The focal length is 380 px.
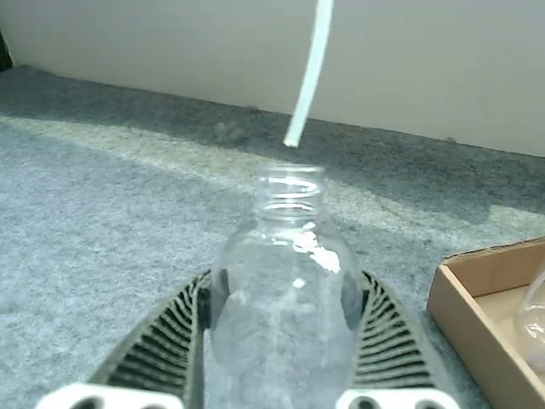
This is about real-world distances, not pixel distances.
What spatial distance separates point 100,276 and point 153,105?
321 mm

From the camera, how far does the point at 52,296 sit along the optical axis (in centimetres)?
26.5

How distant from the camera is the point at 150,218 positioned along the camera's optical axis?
0.334m

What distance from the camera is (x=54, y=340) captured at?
0.238 meters

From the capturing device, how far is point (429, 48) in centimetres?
39.5

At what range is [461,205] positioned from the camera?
34.4cm

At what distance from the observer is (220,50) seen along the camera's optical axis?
1.621ft

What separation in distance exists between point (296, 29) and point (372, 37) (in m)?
0.088

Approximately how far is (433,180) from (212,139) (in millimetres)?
247

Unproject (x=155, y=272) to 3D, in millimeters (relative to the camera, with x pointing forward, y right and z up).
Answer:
(283, -93, -49)

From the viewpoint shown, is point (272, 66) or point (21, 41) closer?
point (272, 66)

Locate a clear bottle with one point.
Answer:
(288, 289)

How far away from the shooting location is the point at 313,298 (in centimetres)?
11.9

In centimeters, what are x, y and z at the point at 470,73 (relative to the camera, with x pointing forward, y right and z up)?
(39.1, 19.1, 13.3)

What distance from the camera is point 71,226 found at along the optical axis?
0.327 meters

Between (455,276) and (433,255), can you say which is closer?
(455,276)

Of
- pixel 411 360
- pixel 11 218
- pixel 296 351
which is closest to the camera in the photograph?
pixel 411 360

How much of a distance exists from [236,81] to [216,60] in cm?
3.6
